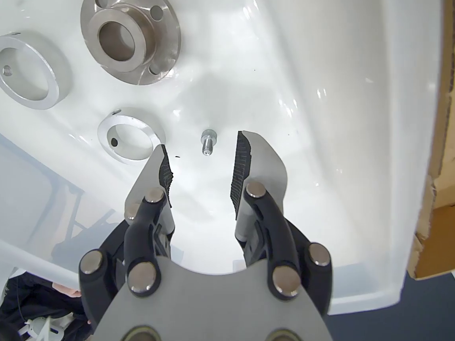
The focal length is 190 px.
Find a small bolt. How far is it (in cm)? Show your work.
Location: (208, 142)
Opposite edges: (209, 129), (209, 155)
Size in the image = 155 - 129 = 26 px
Actual size: about 2.1 cm
Distance from the camera = focal length * actual size / size in the image = 190 * 2.1 / 26 = 15.3 cm
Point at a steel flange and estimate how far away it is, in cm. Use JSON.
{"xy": [130, 39], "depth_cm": 9.7}
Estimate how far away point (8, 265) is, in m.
0.225
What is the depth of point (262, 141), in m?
0.109
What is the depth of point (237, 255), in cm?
31.6
